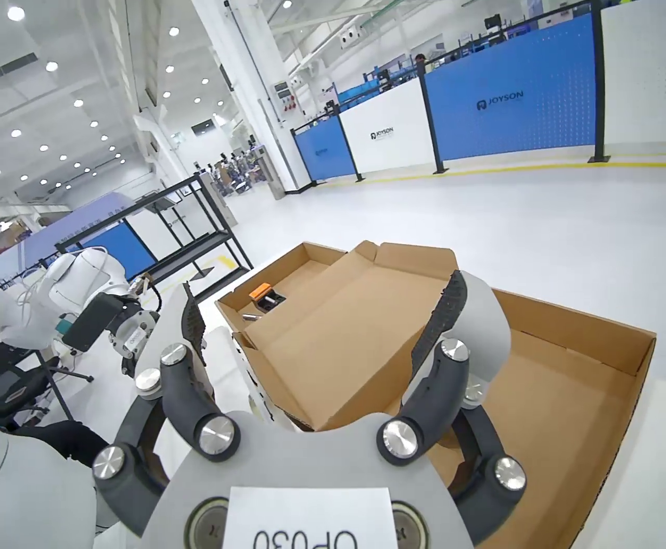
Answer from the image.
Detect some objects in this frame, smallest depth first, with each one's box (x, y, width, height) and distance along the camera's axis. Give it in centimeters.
- open cardboard box: [234, 242, 422, 307]; 38.4 cm
- open cardboard box: [216, 242, 130, 90]; 77.6 cm
- black metal rack: [56, 175, 197, 127]; 184.7 cm
- blue partition panel: [425, 14, 170, 146]; 193.0 cm
- white partition panel: [341, 79, 93, 95]; 319.6 cm
- blue partition panel: [295, 116, 60, 64]; 433.2 cm

